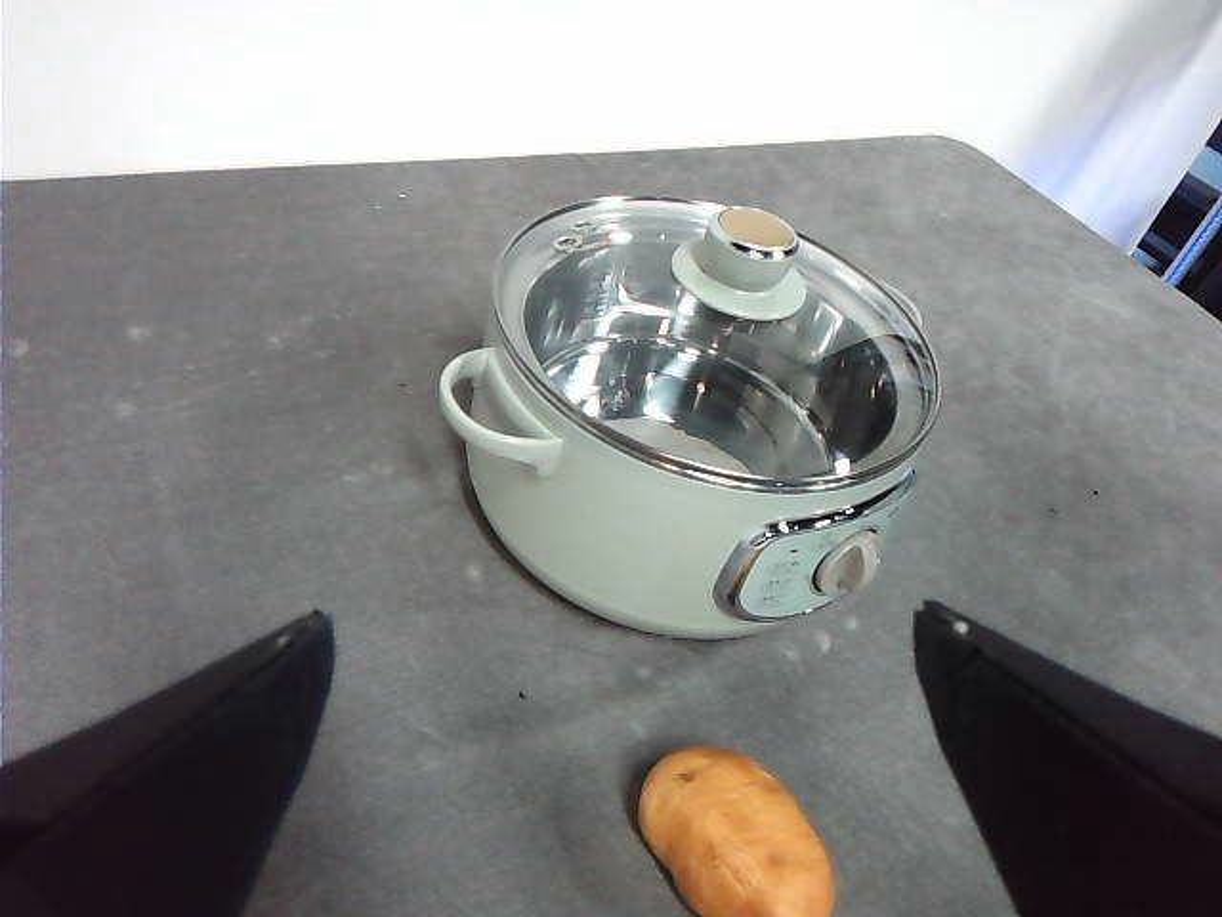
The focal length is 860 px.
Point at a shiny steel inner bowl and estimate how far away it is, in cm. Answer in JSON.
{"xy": [707, 390], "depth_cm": 56.2}
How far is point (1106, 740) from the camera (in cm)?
9.0
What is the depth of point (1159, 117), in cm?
134.8
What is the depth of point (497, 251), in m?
0.703
